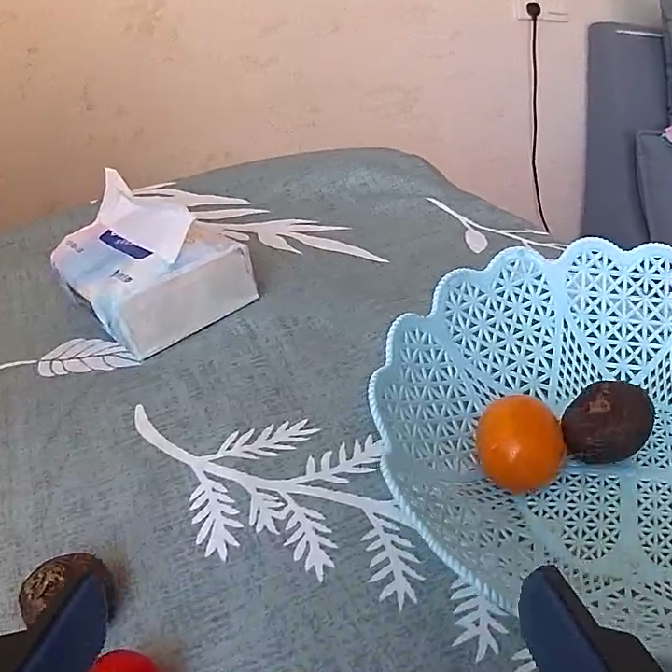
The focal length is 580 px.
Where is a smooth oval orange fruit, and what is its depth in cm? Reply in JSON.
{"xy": [517, 435], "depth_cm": 21.3}
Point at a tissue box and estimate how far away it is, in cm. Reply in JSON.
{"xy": [149, 300], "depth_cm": 31.5}
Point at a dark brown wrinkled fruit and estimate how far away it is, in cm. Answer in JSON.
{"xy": [610, 418], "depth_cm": 21.2}
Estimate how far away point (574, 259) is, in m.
0.265
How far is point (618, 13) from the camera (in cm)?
111.3
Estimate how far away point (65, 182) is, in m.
0.993
